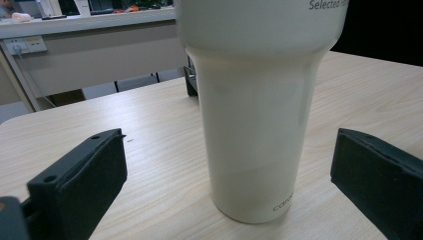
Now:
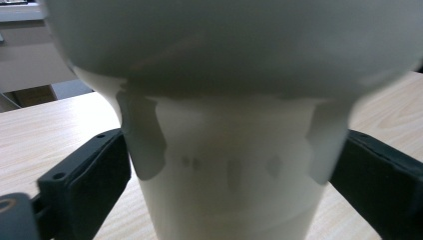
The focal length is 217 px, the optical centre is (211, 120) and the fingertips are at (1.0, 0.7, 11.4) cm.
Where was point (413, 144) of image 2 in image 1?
[404, 123]
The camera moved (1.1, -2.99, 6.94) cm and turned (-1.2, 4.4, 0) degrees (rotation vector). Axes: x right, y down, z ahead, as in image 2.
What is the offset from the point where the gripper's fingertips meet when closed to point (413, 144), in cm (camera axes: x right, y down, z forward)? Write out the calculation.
Same point in image 1: (404, 123)
Lens distortion: small
Without the rotation = (404, 123) rotated by (1.2, -4.4, 0) degrees = (376, 118)
Shift in x = 376 − 413 = -37 px
Pixels from centre = 376 − 211 = 165 px
Depth = (focal length × move right − pixels from centre × move ahead) ÷ shift = (217 × 1.1 − 165 × 6.94) ÷ (-37) = (238.7 − 1145.1) ÷ (-37) = -906.4 ÷ (-37) = 24.5 cm
Right of the camera ≈ 23.0 cm
Down from the camera ≈ 2.8 cm
Offset = (right, down, depth) − fingertips = (23.0, 2.8, 24.5) − (1.0, 0.7, 11.4) = (22.0, 2.1, 13.1) cm
Between the fingers? no
